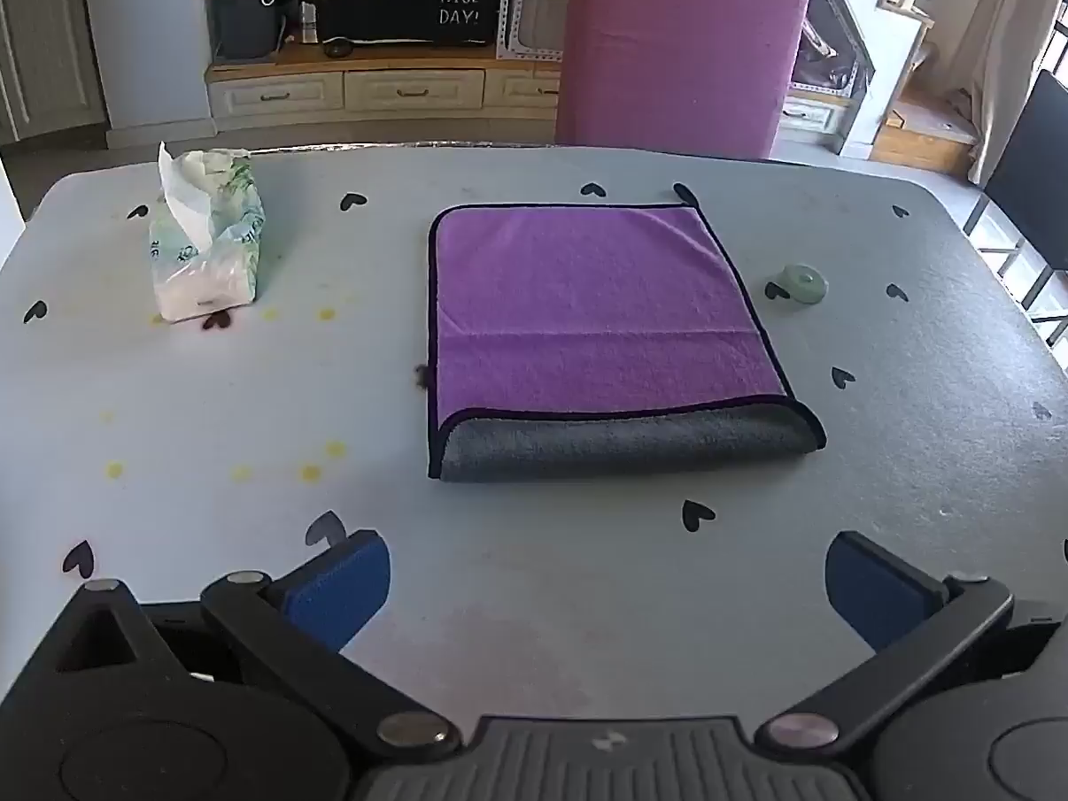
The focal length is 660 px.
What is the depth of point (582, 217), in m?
0.669
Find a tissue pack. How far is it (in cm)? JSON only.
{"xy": [208, 218], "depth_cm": 48.7}
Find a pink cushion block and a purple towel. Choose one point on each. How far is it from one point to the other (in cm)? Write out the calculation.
Pink cushion block: pixel (680, 46), depth ≈ 188.4 cm
Purple towel: pixel (567, 314), depth ≈ 57.5 cm
Offset in the image plane ≈ 103.5 cm
Depth offset = 188.4 − 57.5 = 130.9 cm
Straight-line distance = √(offset in the image plane² + depth offset²) = √(103.5² + 130.9²) = 166.9 cm
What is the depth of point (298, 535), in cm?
40.3
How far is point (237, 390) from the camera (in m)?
0.465
